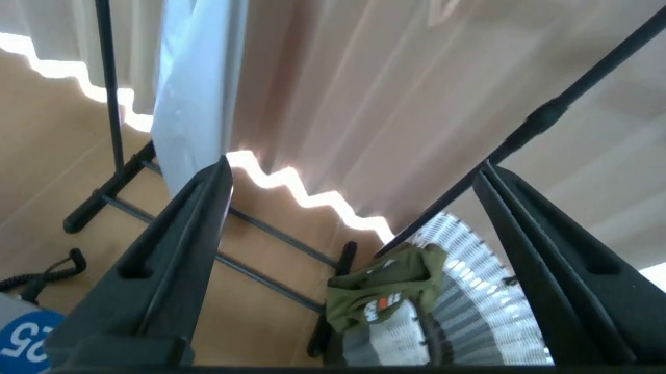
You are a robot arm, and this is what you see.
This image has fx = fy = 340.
Along the camera's viewing axis, the spot at pixel (246, 180) is 112.2 cm out.
In this photo, of the spot at pixel (293, 256) and the spot at pixel (429, 21), the one closer to the camera is the spot at pixel (429, 21).
The distance between the lens and the spot at pixel (584, 67) is 69.9 cm.
The straight-line distance between the spot at pixel (584, 67) and the spot at pixel (340, 110) is 55.3 cm.
